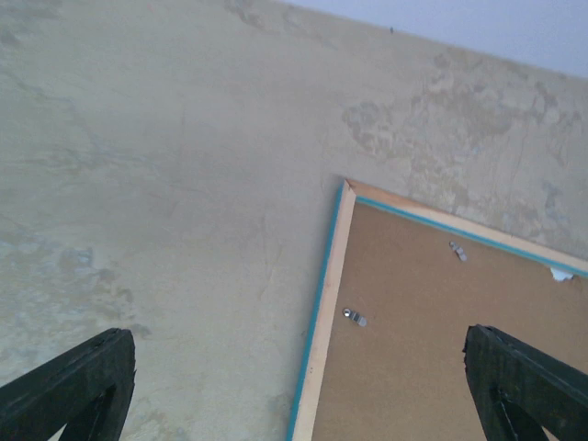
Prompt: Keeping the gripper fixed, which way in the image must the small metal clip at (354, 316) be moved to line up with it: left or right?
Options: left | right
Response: left

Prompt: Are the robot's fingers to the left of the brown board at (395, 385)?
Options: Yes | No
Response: Yes

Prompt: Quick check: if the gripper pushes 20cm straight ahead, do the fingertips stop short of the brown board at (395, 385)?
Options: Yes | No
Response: No

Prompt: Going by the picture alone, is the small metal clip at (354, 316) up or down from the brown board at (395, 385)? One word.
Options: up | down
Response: up

